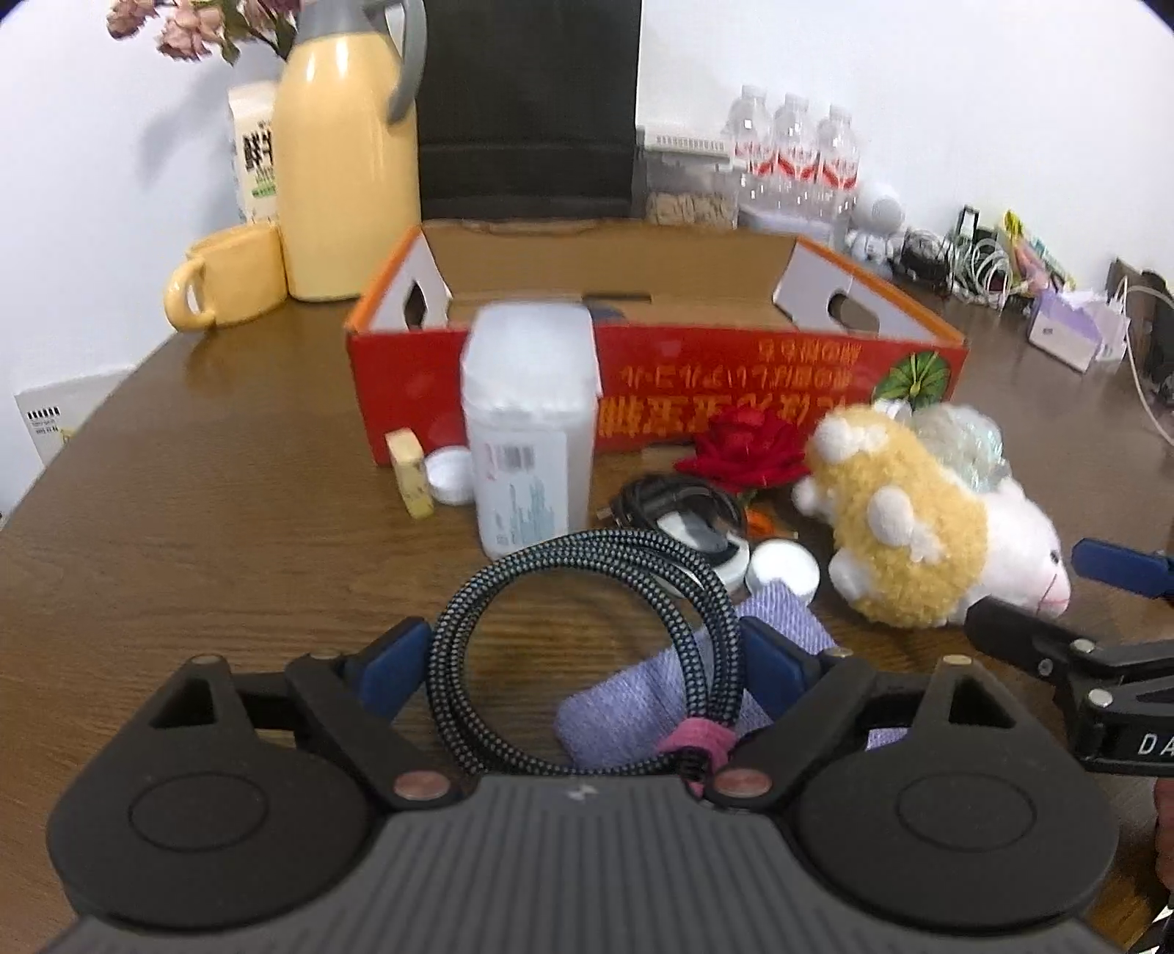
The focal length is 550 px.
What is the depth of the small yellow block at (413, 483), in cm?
23.3
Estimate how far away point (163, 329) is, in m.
0.667
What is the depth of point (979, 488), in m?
0.202
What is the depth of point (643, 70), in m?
0.537
